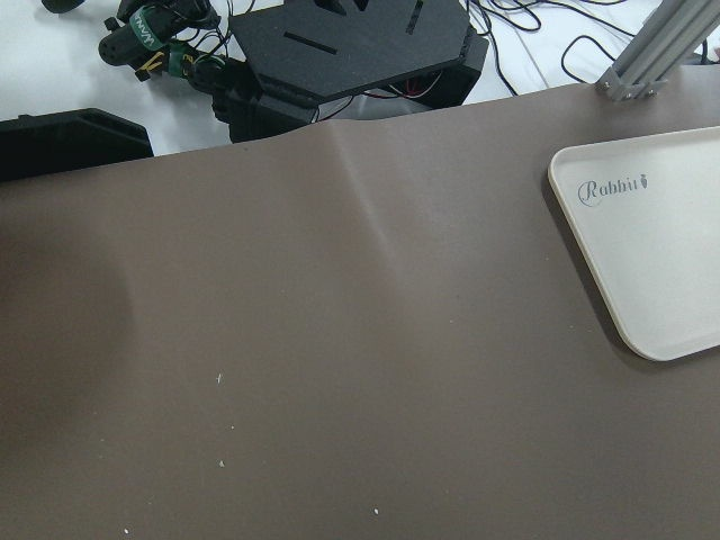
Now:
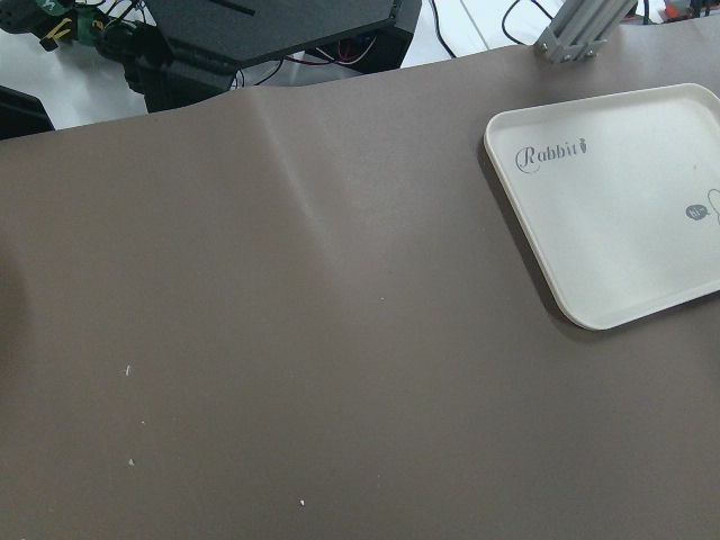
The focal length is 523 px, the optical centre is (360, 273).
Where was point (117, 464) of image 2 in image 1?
[208, 464]
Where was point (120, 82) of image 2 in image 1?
[205, 111]
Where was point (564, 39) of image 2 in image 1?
[626, 79]
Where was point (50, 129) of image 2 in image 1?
[150, 156]
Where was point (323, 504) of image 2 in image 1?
[395, 514]
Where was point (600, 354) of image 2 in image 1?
[661, 385]
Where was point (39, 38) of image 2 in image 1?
[135, 70]
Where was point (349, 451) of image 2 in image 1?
[419, 465]
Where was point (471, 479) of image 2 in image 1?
[535, 500]
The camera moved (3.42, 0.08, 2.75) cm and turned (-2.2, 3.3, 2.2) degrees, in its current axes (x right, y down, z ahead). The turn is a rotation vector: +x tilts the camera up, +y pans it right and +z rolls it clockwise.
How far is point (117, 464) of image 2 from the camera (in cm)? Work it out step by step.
Same point in image 1: (208, 464)
Lens distortion: small
Without the rotation = (208, 464) rotated by (2.2, -3.3, -2.2) degrees = (184, 451)
Disparity in x = 184 - 117 = 67 px
Pixels from centre = 184 - 360 = -176 px
Depth = (focal length * move right - pixels from centre * move ahead) / disparity = (523 * 3.42 - (-176) * 2.75) / 67 = (1788.66 - (-484)) / 67 = 2272.66 / 67 = 33.9 cm
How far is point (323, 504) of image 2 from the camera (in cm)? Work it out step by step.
Same point in image 1: (395, 514)
Lens distortion: small
Without the rotation = (395, 514) rotated by (2.2, -3.3, -2.2) degrees = (373, 489)
Disparity in x = 373 - 323 = 50 px
Pixels from centre = 373 - 360 = 13 px
Depth = (focal length * move right - pixels from centre * move ahead) / disparity = (523 * 3.42 - 13 * 2.75) / 50 = (1788.66 - 35.75) / 50 = 1752.91 / 50 = 35.1 cm
